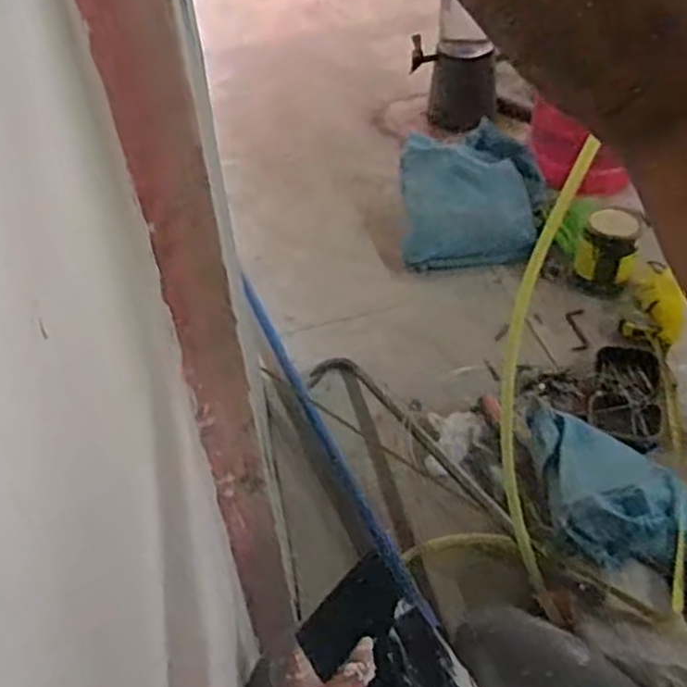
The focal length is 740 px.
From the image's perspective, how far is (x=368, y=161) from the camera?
164.6cm

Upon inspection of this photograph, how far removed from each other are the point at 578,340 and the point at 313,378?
17.28 inches

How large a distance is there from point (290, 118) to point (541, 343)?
2.898 ft

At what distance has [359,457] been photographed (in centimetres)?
108.3

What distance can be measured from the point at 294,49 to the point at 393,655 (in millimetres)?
1741

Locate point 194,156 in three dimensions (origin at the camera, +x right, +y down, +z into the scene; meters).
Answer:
(-0.086, -0.109, 0.423)

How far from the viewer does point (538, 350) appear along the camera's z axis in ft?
4.12

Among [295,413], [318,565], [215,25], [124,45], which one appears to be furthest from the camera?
[215,25]

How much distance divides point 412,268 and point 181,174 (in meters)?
0.98

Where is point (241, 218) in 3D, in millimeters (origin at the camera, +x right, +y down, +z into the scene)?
(-197, -242, 1405)

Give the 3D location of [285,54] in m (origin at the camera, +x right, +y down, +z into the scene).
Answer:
(-0.157, -0.783, 1.967)

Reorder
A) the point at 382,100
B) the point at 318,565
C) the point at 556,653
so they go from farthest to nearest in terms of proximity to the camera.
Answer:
the point at 382,100, the point at 318,565, the point at 556,653

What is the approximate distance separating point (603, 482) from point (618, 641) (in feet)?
0.76

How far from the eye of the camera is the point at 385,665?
57.3 cm

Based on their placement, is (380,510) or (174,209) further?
(380,510)

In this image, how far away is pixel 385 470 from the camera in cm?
108.2

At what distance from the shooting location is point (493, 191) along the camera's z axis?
1321 millimetres

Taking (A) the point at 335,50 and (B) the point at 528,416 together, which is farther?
(A) the point at 335,50

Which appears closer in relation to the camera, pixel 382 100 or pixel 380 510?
pixel 380 510

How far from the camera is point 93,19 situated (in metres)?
0.36

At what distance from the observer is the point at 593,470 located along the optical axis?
0.97 meters

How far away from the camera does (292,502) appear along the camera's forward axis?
1.05 metres

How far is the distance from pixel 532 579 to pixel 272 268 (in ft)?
2.52
